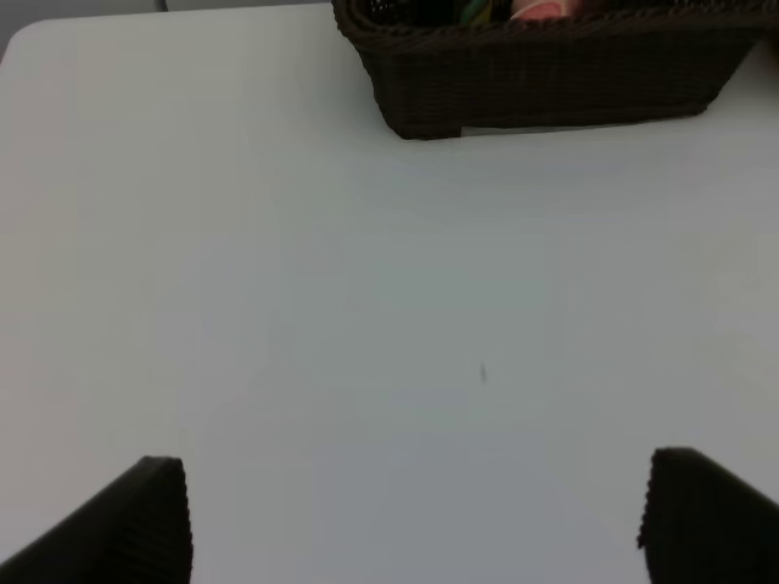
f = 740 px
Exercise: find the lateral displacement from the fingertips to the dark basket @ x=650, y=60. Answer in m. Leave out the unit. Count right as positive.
0.161

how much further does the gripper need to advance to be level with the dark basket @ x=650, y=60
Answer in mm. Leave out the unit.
394

